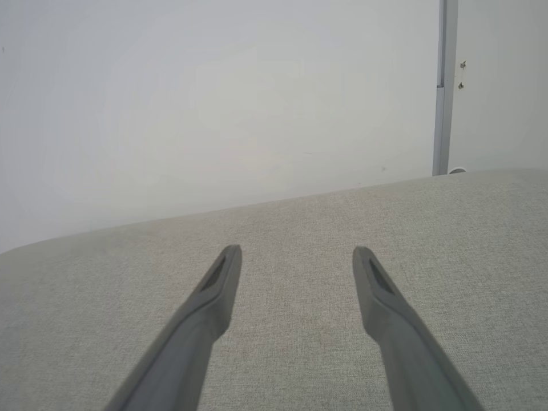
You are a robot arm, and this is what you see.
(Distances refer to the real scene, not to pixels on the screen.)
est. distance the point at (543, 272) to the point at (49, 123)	815 mm
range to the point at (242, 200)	647 mm
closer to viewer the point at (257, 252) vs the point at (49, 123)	the point at (257, 252)
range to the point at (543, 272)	223 mm
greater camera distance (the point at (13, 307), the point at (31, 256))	the point at (31, 256)
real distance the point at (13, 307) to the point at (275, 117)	488 mm
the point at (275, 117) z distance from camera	549 mm
